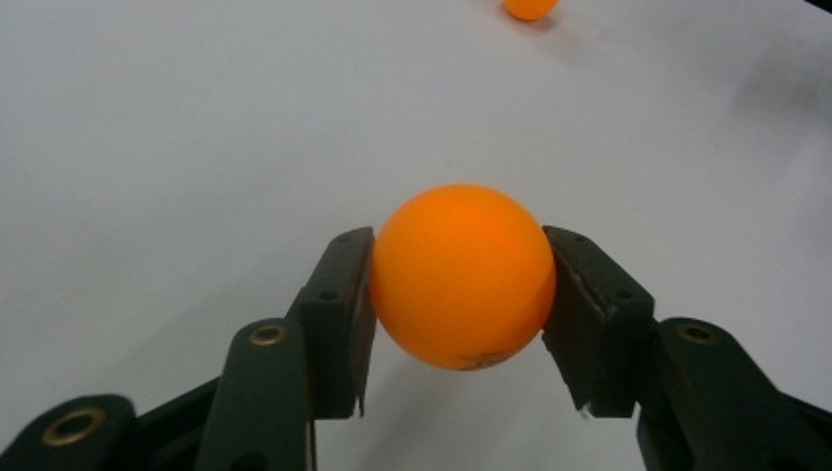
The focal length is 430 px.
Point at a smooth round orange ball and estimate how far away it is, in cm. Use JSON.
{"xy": [464, 260], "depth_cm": 6.8}
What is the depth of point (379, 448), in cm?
13.4
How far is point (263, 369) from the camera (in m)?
0.060
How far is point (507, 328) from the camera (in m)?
0.075
